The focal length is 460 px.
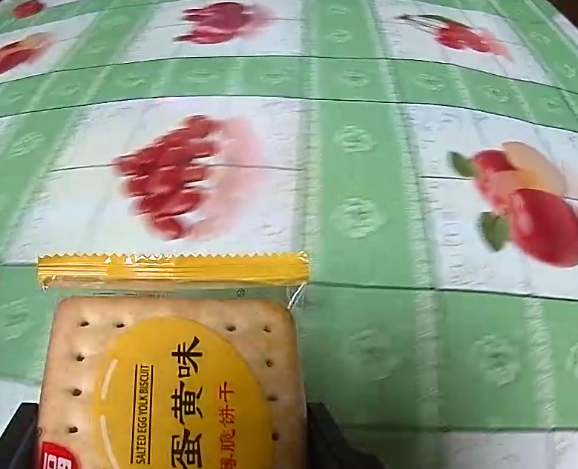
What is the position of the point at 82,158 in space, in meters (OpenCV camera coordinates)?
(-0.114, -0.046, 0.238)

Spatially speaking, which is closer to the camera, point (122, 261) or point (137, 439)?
point (137, 439)

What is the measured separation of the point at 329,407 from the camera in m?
0.149

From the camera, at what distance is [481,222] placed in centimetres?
20.5

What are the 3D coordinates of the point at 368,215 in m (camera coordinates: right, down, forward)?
(0.037, -0.009, 0.208)

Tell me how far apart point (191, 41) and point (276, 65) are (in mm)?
81

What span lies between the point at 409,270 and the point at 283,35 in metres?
0.225

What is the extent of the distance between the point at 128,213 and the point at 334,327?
110mm

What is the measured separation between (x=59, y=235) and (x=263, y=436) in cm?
15.3

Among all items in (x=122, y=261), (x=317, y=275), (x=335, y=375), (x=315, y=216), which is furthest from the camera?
(x=315, y=216)

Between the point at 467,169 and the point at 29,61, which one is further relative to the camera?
the point at 29,61

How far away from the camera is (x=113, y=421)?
0.302 feet

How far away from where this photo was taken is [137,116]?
26.2 cm

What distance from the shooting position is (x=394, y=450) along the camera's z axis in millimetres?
139

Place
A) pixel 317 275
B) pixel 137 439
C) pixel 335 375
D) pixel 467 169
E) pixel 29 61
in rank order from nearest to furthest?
pixel 137 439 < pixel 335 375 < pixel 317 275 < pixel 467 169 < pixel 29 61

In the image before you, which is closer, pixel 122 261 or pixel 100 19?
pixel 122 261

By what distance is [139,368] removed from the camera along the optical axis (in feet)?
0.336

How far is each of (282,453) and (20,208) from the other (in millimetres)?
196

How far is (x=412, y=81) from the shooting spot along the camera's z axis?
0.942 feet

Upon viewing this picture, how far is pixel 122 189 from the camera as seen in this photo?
0.718 feet

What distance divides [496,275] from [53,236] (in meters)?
0.206

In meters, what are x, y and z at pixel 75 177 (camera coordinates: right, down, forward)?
(-0.114, -0.033, 0.228)

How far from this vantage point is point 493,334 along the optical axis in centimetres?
16.7
